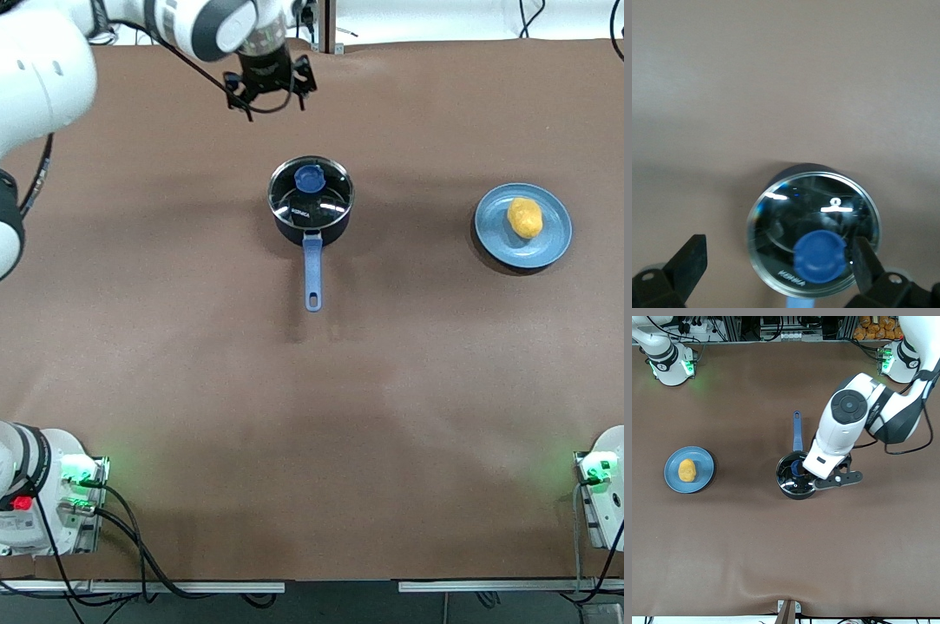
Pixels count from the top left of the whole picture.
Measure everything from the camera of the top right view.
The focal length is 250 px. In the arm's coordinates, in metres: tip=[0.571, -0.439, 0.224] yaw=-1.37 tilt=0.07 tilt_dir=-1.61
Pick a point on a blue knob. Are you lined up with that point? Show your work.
Blue knob: at (819, 257)
Going straight down, the gripper lands at: (779, 195)
Error right in the picture ≈ 0.041 m
Error up in the picture ≈ -0.059 m
Picture right, in the arm's axes = (cos(yaw), sin(yaw)) = (cos(-1.37), sin(-1.37)) = (0.199, -0.980)
Picture up, in the arm's axes = (-sin(yaw), cos(yaw)) = (0.980, 0.199)
Move = error right × picture right + error up × picture up = 0.041 × (0.199, -0.980) + (-0.059) × (0.980, 0.199) = (-0.050, -0.052) m
Target = tip + move = (0.571, -0.439) + (-0.050, -0.052) = (0.521, -0.491) m
Length of the move = √((-0.050)² + (-0.052)²) = 0.072 m
Lined up (within 0.02 m)? 0.072 ≥ 0.02, so no
